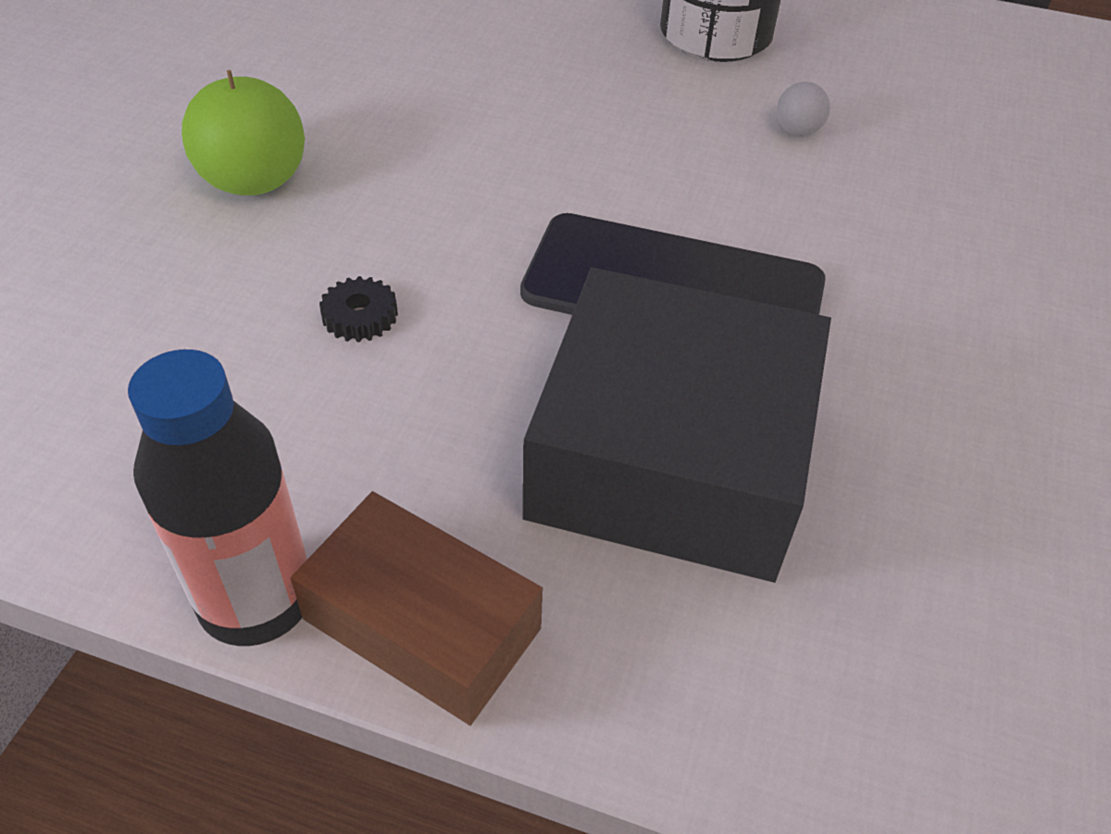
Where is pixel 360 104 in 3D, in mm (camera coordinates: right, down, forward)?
(-126, -202, 659)

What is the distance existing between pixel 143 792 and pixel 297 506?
966 mm

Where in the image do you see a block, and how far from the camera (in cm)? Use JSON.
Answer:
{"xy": [419, 605], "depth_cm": 38.5}

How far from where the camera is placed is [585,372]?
17.01 inches

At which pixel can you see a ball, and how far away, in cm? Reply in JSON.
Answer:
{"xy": [803, 108], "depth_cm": 62.7}

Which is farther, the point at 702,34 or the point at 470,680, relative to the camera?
the point at 702,34

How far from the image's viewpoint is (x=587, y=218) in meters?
0.58

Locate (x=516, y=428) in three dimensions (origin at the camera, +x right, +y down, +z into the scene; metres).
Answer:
(-0.019, 0.006, 0.485)

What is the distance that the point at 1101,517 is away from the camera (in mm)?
462

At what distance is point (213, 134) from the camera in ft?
1.80

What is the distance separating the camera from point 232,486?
34.0 cm

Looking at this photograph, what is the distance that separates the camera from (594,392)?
16.72 inches

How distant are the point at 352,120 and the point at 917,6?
43.7 centimetres

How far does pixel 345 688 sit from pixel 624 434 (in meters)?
0.15

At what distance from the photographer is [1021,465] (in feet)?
1.57

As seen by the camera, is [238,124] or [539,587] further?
[238,124]

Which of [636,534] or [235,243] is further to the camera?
[235,243]

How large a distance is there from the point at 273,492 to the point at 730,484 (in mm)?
171

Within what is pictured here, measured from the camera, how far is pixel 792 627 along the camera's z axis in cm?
42.0
